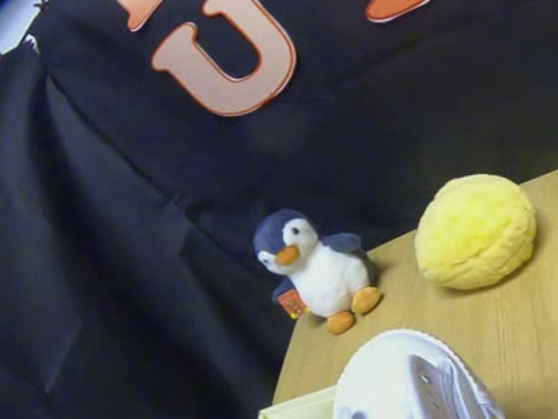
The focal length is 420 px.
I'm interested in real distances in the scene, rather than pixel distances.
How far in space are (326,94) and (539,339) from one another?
1.963 feet

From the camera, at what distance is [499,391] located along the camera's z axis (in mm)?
341

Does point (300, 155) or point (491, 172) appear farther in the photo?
point (300, 155)

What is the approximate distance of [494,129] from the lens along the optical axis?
0.65 m

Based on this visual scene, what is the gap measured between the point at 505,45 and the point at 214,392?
102.6 cm

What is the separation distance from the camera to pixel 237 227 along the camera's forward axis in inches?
41.93

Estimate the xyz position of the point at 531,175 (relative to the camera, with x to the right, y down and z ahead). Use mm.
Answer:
(437, -86, 661)

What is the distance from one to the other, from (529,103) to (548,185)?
17.1 cm

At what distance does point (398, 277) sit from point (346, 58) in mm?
441

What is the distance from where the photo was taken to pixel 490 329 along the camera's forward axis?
417mm

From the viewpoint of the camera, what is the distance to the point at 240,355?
3.427 feet

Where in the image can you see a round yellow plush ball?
[476, 230]

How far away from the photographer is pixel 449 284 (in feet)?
1.57

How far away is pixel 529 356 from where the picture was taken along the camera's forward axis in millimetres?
345

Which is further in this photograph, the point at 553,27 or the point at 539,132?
the point at 539,132

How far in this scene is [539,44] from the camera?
532 millimetres

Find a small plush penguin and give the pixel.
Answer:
(318, 270)

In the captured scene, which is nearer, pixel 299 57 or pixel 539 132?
pixel 539 132

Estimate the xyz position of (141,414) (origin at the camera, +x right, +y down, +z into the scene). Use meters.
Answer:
(-0.361, 0.457, 0.820)
